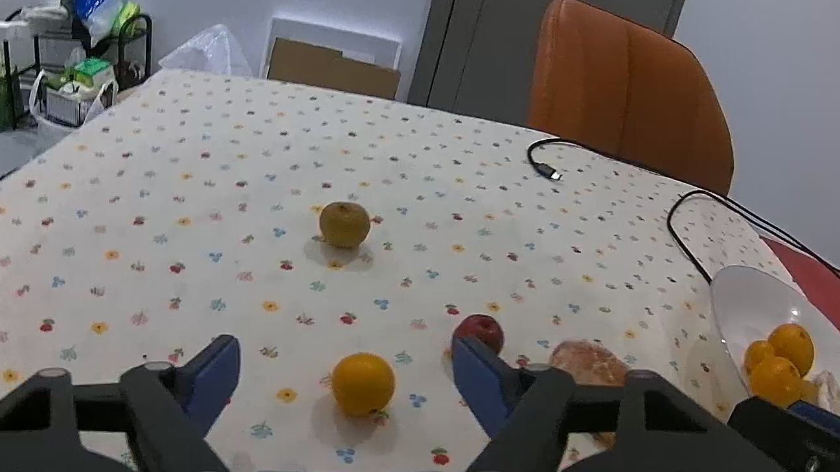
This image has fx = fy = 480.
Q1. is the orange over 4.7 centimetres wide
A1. no

